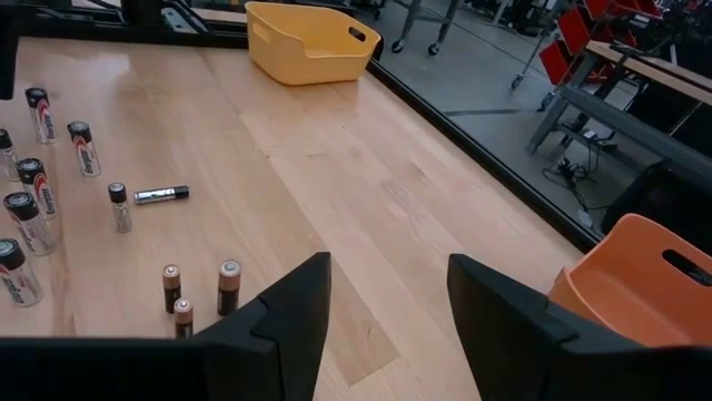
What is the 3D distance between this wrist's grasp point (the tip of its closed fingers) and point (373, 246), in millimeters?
239

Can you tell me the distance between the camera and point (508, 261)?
0.39 meters

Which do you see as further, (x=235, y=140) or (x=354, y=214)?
(x=235, y=140)

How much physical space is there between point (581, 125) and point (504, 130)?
0.56 m

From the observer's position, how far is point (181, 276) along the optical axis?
0.27m

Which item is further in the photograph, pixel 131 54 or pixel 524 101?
pixel 524 101

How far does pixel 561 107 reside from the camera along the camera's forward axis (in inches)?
100.08

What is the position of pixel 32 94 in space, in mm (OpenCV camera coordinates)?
(-274, -92, 301)

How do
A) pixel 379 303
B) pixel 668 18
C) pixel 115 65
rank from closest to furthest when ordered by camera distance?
pixel 379 303 < pixel 115 65 < pixel 668 18

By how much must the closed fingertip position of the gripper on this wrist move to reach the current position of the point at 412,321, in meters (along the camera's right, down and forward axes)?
(0.034, 0.078, 0.187)

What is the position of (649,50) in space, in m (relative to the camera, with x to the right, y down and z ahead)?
(1.972, -1.034, 2.419)

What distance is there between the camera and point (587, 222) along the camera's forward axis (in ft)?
7.21

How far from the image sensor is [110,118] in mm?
381

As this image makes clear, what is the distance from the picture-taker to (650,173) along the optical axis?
1.98 metres

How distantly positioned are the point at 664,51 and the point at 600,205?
1.11 meters

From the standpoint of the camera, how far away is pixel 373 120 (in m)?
0.55

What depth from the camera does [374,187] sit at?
0.42 metres

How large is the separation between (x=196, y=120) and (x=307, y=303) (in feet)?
1.34

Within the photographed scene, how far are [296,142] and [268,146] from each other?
0.123 ft

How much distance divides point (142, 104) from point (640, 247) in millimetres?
571

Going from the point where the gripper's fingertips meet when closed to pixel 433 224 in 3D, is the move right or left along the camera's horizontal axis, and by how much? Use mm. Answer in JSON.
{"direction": "right", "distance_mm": 72}

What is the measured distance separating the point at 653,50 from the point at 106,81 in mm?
3145

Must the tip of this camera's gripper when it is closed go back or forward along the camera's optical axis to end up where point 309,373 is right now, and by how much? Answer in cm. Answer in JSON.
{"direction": "back", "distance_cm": 3.0}

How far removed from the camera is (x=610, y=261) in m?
0.39

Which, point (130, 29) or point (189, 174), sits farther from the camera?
point (130, 29)

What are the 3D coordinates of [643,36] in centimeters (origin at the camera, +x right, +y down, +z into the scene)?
(197.1, -115.3, 246.5)

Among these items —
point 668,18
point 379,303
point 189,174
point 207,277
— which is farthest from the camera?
point 668,18
